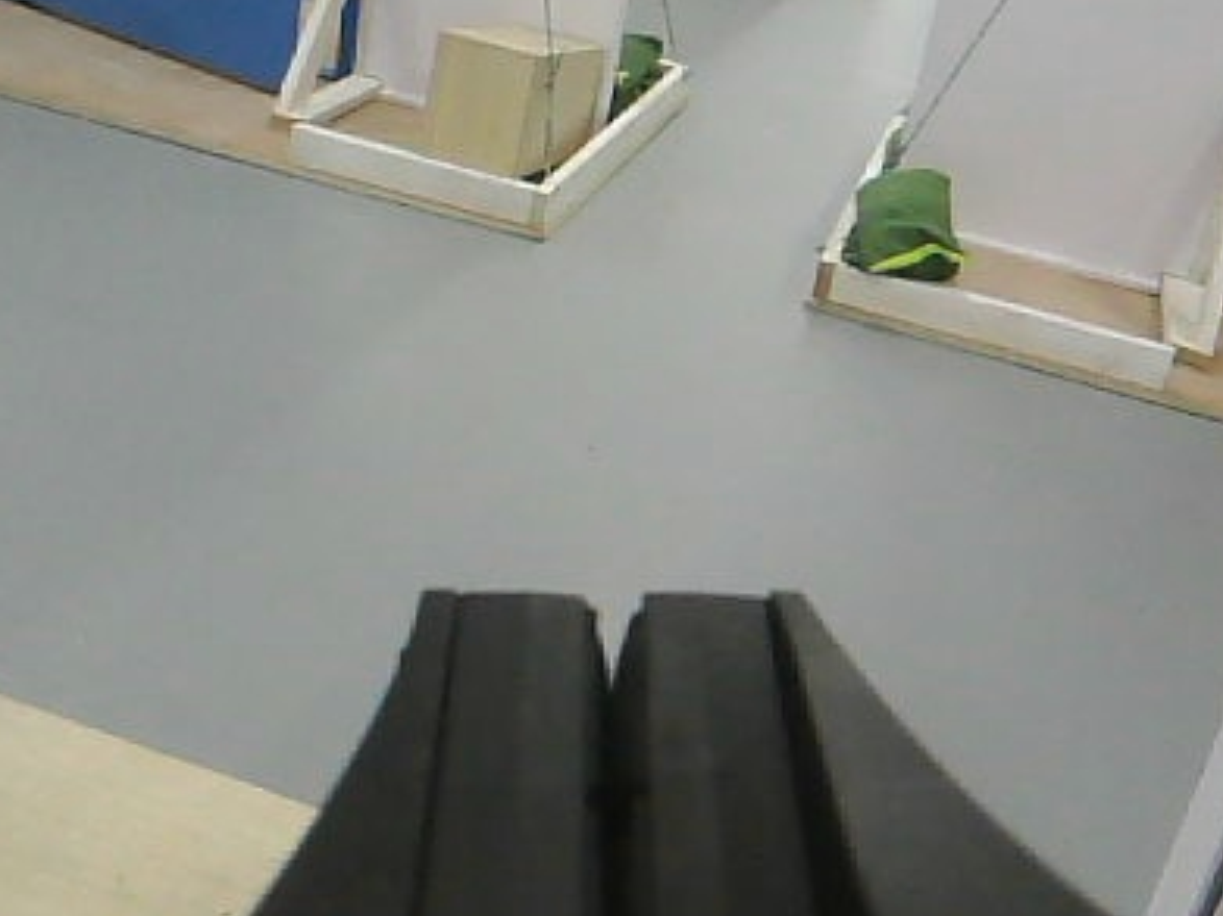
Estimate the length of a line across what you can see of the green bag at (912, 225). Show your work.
Real size: about 17.1 cm
Edge pixels: (852, 225), (949, 225)
Size in pixels = 949 - 852 = 97 px
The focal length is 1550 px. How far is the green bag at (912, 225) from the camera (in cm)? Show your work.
Depth = focal length * real size / size in pixels = 1550 * 17.1 / 97 = 273.2 cm
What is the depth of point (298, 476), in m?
1.973
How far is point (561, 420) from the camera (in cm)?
221.7
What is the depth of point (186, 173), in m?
2.856
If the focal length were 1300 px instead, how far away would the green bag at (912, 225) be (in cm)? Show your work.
Depth = focal length * real size / size in pixels = 1300 * 17.1 / 97 = 229.2 cm
